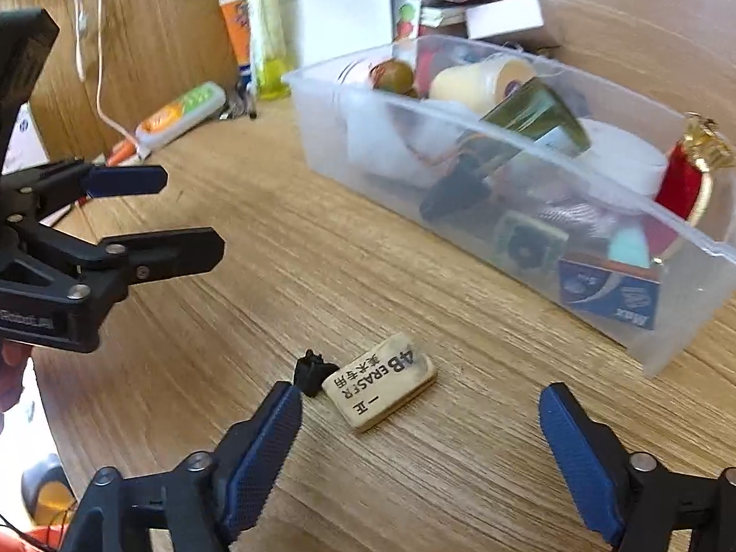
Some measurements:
[request] From end to end, how long is the eraser?
A) 1 cm
B) 4 cm
C) 2 cm
D) 6 cm
[reply] B)
